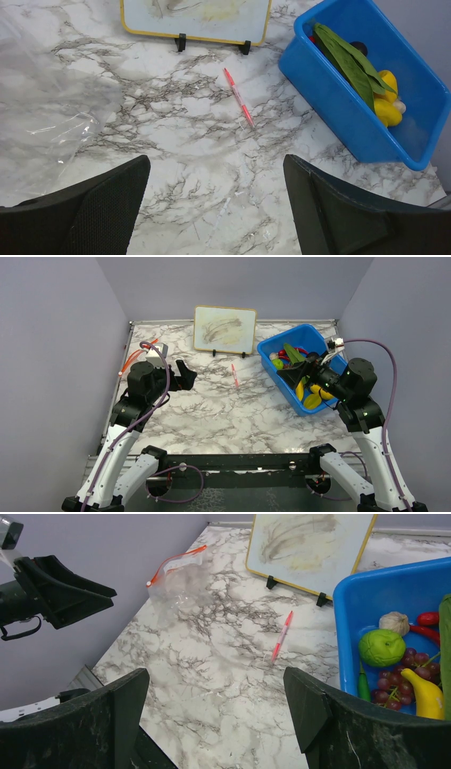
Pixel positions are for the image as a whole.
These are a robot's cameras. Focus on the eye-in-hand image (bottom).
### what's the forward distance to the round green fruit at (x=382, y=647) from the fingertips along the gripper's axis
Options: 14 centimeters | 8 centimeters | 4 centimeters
14 centimeters

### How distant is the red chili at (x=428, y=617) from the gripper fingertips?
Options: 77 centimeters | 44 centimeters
44 centimeters

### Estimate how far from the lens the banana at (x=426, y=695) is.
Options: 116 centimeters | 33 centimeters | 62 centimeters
33 centimeters

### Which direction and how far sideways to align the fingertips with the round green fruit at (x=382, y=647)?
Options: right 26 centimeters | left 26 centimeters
right 26 centimeters

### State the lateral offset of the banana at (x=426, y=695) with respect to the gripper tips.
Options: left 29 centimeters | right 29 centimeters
right 29 centimeters

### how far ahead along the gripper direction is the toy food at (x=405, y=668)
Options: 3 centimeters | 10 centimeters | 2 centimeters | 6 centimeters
10 centimeters

